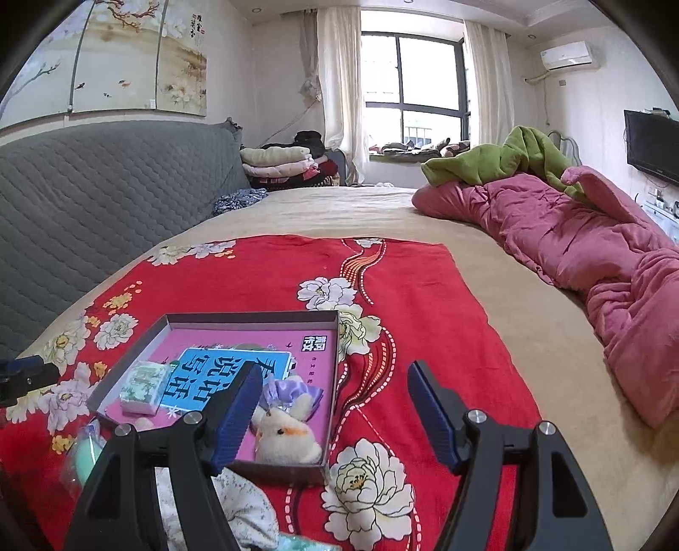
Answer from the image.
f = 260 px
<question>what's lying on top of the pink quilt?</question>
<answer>a green blanket</answer>
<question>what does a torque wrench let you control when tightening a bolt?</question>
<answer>how much torque is applied</answer>
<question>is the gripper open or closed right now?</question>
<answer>The gripper is open, with a wide gap between its fingers.</answer>
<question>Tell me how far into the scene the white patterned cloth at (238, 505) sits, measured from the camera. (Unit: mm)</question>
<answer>The distance between the lens and the white patterned cloth at (238, 505) is 133 mm.</answer>
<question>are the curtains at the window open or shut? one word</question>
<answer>Open</answer>
